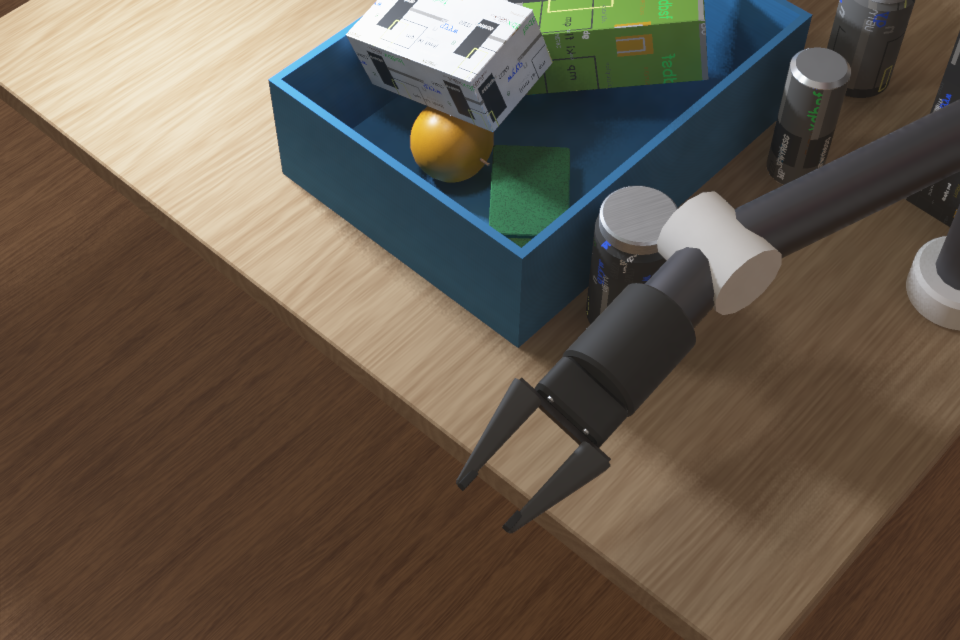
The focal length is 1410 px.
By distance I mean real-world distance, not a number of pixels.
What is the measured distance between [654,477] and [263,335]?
1157 millimetres

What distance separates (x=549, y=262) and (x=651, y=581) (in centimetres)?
27.1

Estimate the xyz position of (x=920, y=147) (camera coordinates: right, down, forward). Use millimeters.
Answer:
(331, -130, 1061)

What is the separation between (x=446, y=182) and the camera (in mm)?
1326

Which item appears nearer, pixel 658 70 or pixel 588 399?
pixel 588 399

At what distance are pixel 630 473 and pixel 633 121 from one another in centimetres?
39.8

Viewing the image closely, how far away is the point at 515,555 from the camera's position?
6.421 ft

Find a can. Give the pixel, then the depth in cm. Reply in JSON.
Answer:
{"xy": [808, 113], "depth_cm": 124.7}

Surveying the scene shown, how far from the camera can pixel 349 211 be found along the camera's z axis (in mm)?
1284

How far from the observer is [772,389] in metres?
1.188

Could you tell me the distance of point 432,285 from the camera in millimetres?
1254

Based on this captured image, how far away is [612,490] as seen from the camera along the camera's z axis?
112.8 cm

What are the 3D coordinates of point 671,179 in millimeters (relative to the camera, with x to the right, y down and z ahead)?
(171, -126, 1261)

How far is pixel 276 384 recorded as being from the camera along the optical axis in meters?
2.130

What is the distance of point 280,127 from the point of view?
128.0 cm

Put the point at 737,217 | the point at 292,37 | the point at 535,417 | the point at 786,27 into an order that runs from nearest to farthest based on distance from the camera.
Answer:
the point at 737,217 → the point at 535,417 → the point at 786,27 → the point at 292,37

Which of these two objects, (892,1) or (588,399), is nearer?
(588,399)

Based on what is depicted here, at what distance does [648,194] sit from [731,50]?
12.44 inches
